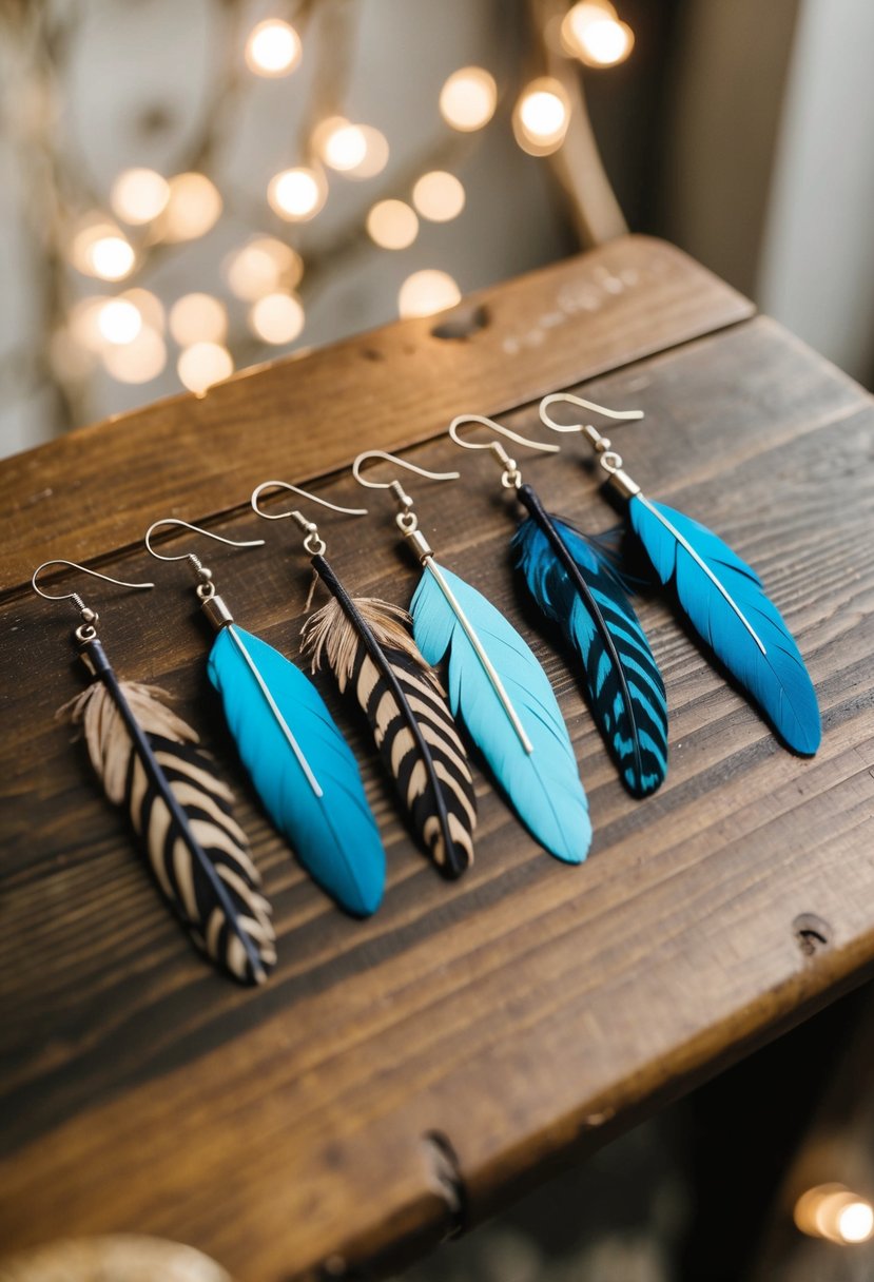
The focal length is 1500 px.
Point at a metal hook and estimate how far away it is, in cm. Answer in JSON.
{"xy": [84, 571], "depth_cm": 27.0}
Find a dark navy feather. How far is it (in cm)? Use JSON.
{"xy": [600, 642], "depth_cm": 26.0}
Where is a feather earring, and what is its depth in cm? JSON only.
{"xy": [170, 802], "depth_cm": 23.8}
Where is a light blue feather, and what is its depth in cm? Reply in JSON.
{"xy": [487, 716], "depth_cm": 25.3}
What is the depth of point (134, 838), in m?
0.240
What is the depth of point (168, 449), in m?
0.291
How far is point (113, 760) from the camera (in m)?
0.243
